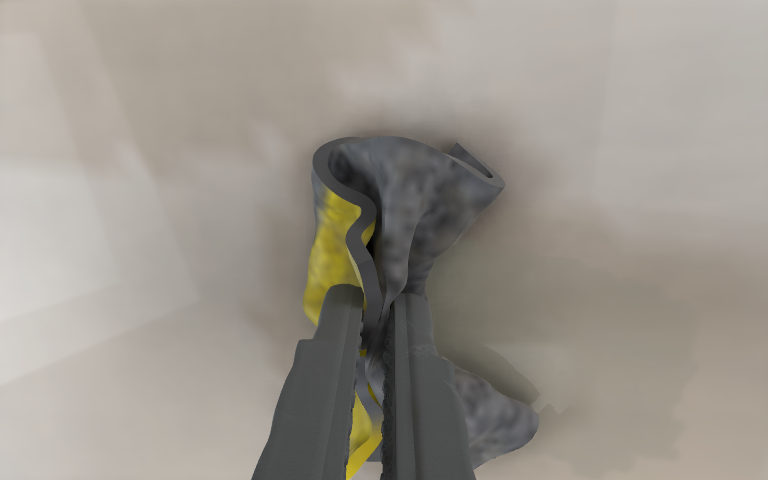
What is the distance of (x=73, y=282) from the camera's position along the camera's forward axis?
0.215 meters

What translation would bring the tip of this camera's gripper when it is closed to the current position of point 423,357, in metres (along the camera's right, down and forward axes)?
(0.012, 0.005, -0.040)

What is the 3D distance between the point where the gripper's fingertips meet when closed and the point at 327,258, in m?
0.022

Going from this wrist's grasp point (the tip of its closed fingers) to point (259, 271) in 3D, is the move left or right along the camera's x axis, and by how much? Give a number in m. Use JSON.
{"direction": "left", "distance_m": 0.041}

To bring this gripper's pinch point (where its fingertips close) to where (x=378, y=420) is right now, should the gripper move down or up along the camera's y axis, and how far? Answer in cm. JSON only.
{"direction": "down", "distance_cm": 3.2}

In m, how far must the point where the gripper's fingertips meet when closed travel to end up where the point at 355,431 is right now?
0.037

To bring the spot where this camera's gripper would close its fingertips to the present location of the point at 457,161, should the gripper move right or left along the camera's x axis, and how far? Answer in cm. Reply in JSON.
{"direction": "right", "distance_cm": 2.3}

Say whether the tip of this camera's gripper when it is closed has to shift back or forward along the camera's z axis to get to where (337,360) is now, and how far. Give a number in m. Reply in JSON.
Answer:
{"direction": "back", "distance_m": 0.047}

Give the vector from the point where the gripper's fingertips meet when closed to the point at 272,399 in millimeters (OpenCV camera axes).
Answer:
(-39, 37, 38)

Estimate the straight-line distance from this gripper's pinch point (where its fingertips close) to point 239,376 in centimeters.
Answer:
7.1

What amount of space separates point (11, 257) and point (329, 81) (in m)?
0.156

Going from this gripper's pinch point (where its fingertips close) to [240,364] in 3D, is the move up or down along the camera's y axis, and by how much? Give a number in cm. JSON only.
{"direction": "down", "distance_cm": 2.4}

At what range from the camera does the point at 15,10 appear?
18.5 cm

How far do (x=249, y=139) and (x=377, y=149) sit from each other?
0.051 metres

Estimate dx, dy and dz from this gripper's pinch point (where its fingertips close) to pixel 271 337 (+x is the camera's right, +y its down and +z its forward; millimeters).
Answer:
(-38, 12, 29)

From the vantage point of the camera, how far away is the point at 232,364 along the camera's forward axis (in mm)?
205

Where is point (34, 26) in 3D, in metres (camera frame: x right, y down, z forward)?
(-0.119, -0.073, 0.185)

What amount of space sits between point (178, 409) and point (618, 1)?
20.8cm

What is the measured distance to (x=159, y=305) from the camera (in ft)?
0.676

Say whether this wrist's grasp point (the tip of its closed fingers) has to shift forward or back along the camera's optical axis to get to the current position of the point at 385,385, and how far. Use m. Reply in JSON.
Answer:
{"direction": "back", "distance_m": 0.032}
